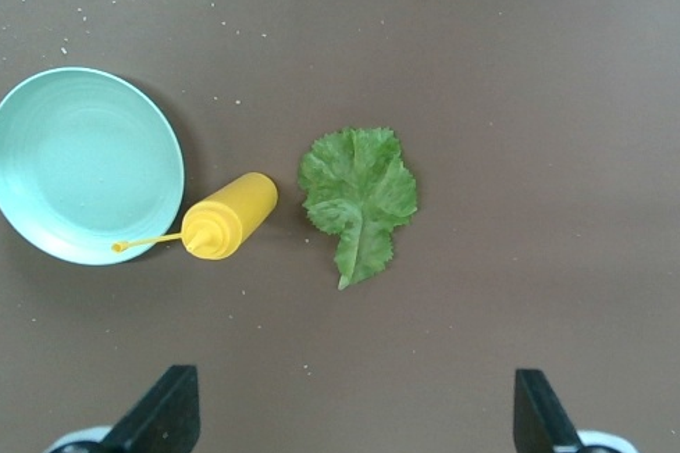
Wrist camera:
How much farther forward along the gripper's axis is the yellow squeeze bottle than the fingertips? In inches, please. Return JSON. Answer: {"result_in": 9.9}
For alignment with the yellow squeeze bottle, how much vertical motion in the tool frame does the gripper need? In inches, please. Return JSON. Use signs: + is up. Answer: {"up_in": 0.2}
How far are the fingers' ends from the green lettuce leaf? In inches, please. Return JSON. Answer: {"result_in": 15.1}
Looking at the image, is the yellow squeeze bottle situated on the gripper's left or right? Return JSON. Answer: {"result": "left"}
